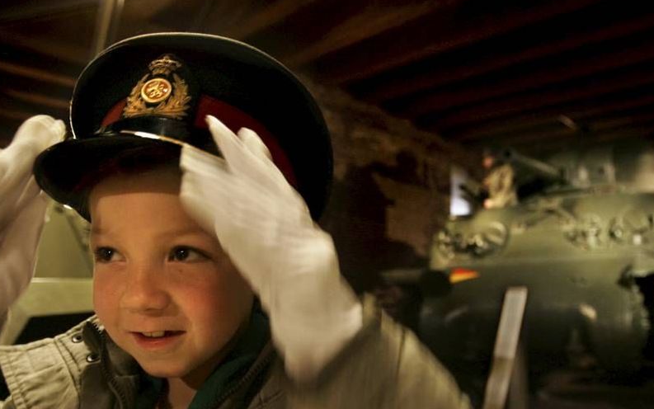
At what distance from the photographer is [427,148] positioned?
273 inches

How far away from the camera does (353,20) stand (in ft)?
13.7

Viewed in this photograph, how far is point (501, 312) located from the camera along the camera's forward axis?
4293mm

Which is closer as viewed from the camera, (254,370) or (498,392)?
(254,370)

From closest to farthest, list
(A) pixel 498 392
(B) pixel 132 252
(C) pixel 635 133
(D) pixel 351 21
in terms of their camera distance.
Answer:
(B) pixel 132 252 < (A) pixel 498 392 < (D) pixel 351 21 < (C) pixel 635 133

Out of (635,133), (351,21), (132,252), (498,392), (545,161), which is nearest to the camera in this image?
(132,252)

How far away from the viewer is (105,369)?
988 mm

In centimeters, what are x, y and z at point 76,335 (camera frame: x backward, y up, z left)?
(-107, -23, 44)

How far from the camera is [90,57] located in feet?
14.3

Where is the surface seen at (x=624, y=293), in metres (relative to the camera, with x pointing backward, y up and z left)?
(-3.90, -0.60, -2.00)

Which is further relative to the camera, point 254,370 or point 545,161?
point 545,161

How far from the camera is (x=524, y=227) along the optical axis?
16.0 feet

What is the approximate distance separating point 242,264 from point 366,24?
12.1ft

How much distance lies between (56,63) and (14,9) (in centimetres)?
144

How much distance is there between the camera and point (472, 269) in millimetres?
4636

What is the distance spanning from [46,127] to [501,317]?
3783 mm

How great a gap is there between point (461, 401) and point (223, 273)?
38 centimetres

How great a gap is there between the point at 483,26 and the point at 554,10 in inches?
19.6

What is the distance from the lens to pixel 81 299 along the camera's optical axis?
83.7 inches

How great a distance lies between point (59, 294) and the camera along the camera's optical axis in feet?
6.80

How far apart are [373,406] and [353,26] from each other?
386 cm

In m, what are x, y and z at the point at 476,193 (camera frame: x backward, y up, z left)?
(-6.07, 0.11, -1.54)

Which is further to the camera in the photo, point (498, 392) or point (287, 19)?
point (287, 19)
